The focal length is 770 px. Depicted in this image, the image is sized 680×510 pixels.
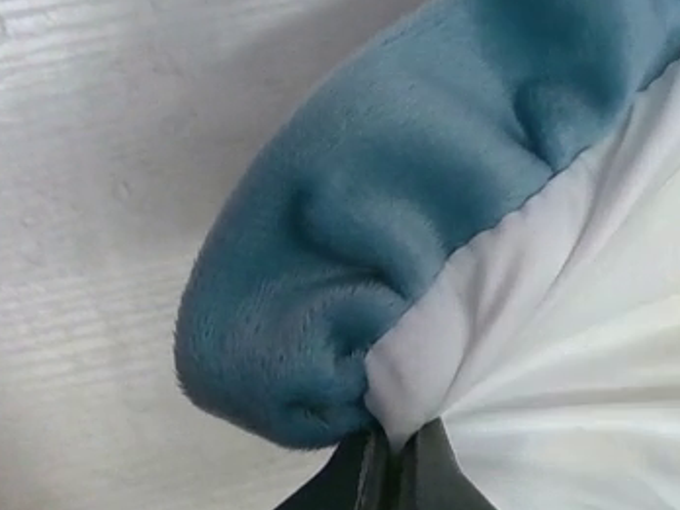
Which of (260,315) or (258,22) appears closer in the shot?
(260,315)

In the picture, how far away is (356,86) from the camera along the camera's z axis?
15.0 centimetres

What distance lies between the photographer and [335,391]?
140 millimetres

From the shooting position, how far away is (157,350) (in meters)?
0.21

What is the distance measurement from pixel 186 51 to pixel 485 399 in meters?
0.12

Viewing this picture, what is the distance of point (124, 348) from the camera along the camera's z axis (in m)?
0.21

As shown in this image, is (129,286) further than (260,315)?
Yes

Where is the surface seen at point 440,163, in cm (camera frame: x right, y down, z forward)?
(2.0, -1.8, 15.3)

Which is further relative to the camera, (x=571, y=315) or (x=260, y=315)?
(x=571, y=315)

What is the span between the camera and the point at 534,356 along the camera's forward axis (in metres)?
0.20

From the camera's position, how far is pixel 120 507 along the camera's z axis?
228mm

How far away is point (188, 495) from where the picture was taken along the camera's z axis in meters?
0.23

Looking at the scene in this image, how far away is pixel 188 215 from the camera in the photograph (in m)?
0.20

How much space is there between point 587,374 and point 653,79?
0.275ft

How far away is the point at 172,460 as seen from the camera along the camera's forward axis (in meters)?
0.23

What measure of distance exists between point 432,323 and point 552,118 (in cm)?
5.0

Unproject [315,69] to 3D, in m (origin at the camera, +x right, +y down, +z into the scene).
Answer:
(-0.005, -0.046, 0.199)

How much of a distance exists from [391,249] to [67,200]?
0.297 feet

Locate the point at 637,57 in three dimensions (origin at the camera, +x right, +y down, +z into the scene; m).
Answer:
(0.063, -0.042, 0.160)

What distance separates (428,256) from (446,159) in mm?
20

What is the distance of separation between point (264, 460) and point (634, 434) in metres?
0.11
